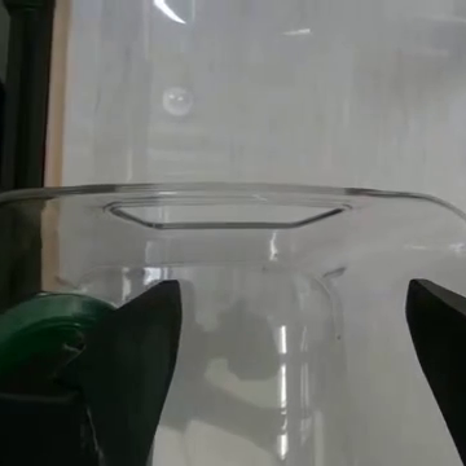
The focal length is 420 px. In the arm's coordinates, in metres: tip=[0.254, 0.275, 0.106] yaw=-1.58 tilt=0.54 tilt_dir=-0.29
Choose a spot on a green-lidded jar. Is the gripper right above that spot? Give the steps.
Green-lidded jar: pixel (21, 343)
Where the gripper would land: (247, 302)
Gap right in the picture ~ -0.067 m
Gap up in the picture ~ -0.010 m
Picture right, in the arm's axes = (cos(yaw), sin(yaw)) = (cos(-1.58), sin(-1.58)) = (-0.009, -1.000)
Picture up, in the arm's axes = (-sin(yaw), cos(yaw)) = (1.000, -0.009)
Move = gap right * picture right + gap up * picture up = -0.067 * (-0.009, -1.000) + (-0.010) * (1.000, -0.009) = (-0.009, 0.067) m
Goal = tip + move = (0.254, 0.275) + (-0.009, 0.067) = (0.245, 0.342) m
Distance to move = sqrt((-0.009)**2 + 0.067**2) = 0.068 m
Lined up (within 0.02 m)? 0.068 >= 0.02, so no
